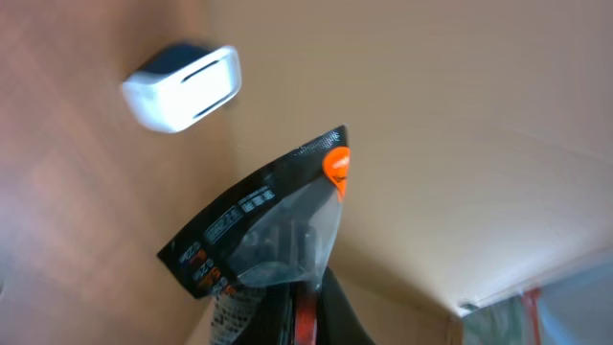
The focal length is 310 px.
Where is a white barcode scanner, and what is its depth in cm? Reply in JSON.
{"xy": [186, 81], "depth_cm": 39.2}
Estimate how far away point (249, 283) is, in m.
0.085
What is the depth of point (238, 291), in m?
0.087
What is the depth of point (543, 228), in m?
0.538
